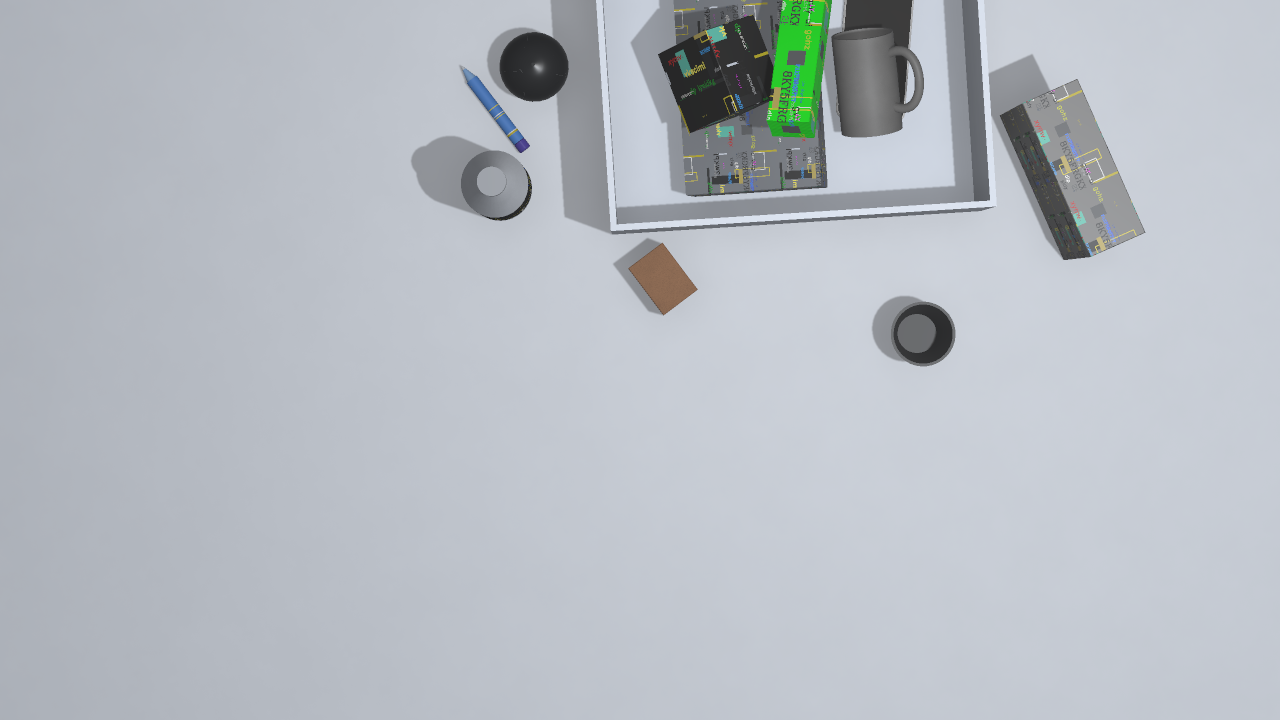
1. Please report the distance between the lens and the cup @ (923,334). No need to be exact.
~12ft.
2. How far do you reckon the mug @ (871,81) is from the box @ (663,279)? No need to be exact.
~1ft.
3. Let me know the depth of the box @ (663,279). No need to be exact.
~12ft.
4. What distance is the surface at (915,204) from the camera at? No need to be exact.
~12ft.
